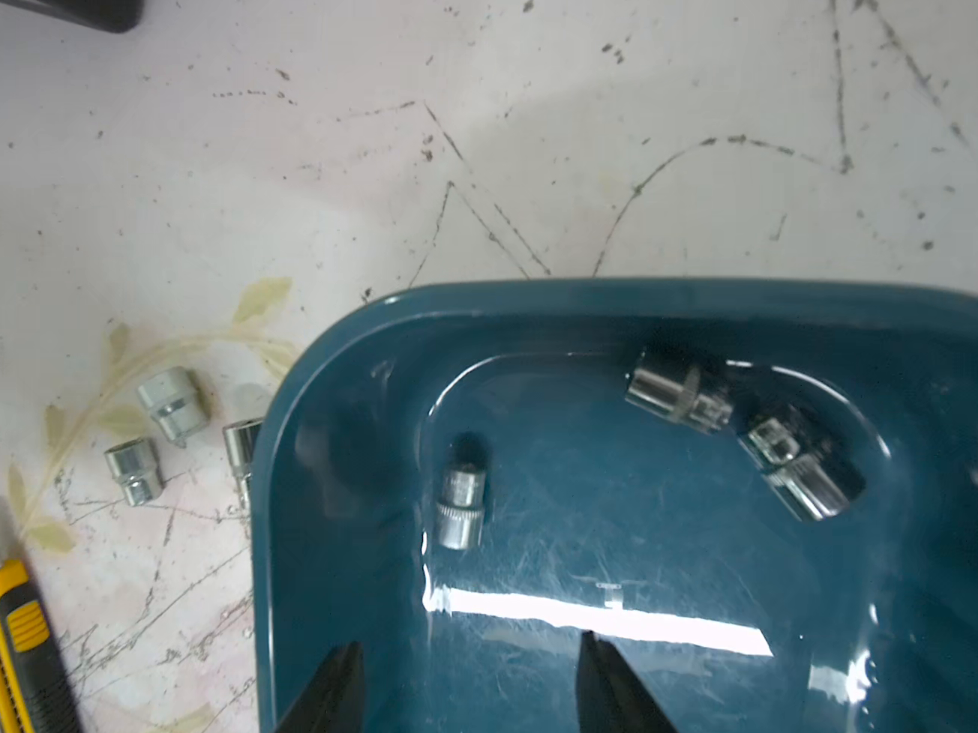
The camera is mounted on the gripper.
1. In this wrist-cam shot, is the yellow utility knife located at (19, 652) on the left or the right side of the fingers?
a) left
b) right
a)
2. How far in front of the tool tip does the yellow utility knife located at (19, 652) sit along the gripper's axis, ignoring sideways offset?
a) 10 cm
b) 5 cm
a)
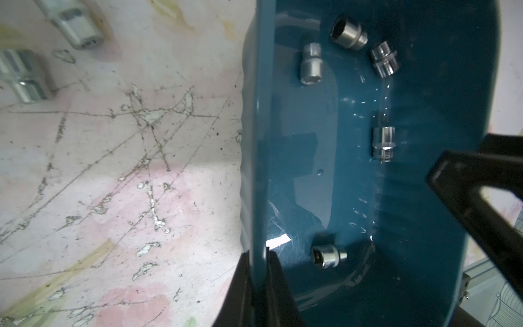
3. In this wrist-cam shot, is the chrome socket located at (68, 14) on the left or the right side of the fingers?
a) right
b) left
b)
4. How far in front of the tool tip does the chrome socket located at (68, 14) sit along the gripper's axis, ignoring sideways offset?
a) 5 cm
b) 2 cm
a)
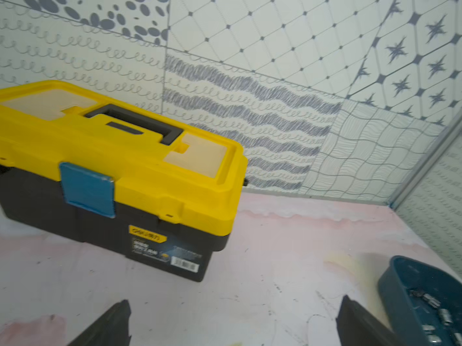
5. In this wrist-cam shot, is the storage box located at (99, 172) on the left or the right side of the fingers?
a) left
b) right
a)
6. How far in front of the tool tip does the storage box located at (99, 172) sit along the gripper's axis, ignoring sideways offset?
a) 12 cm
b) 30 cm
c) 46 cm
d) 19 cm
d)
